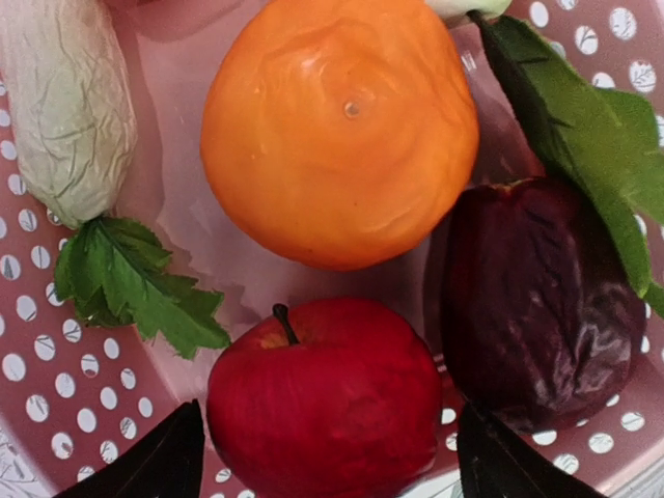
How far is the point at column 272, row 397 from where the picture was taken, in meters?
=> In camera coordinates, the point at column 272, row 397 has a depth of 0.080 m.
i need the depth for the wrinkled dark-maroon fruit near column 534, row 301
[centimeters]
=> The estimated depth of the wrinkled dark-maroon fruit near column 534, row 301 from the camera is 7.8 cm.
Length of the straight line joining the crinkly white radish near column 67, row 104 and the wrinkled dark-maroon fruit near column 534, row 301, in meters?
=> In the real scene, the crinkly white radish near column 67, row 104 and the wrinkled dark-maroon fruit near column 534, row 301 are separated by 0.144 m, point to point.
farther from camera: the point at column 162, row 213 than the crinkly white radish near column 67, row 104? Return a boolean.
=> True
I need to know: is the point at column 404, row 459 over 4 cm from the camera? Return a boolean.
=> True
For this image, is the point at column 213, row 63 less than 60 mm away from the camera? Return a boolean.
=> False
